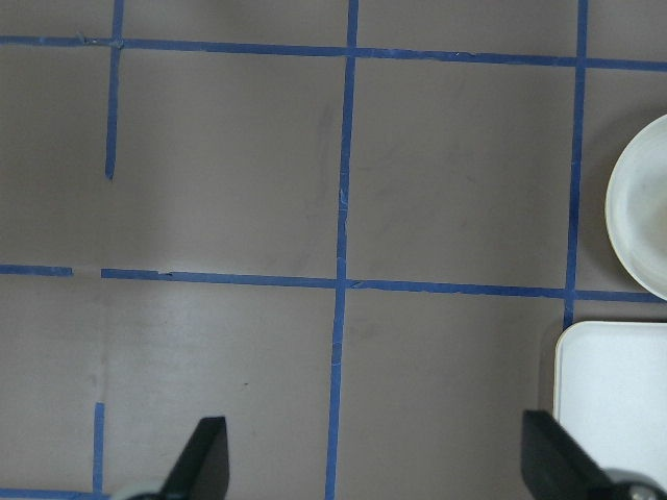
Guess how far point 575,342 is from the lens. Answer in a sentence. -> The camera is 0.498 metres from point 575,342.
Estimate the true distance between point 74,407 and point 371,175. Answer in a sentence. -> I get 0.395 metres.
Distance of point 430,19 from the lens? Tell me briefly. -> Somewhere near 0.492 metres.
